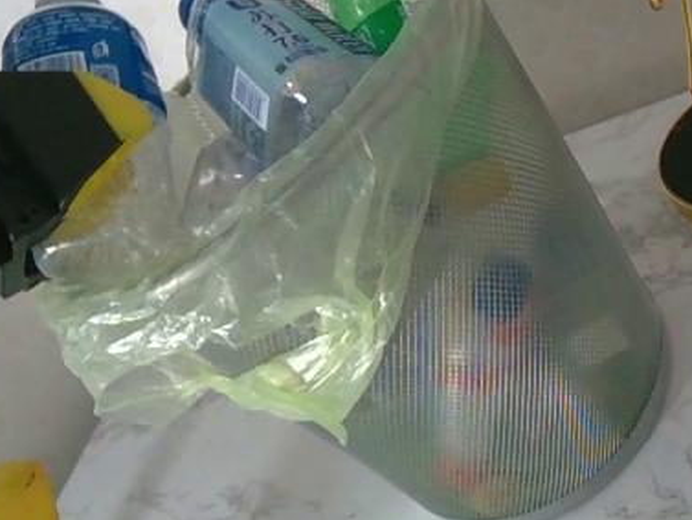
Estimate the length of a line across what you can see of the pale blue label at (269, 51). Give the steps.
Real size ~ 6.2 cm
Opposite edges: (217, 112), (311, 4)
Size in pixels = sqrt((311 - 217)**2 + (112 - 4)**2) = 143 px
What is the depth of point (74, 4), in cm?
34.5
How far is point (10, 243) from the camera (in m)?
0.273
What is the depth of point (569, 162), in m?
0.360
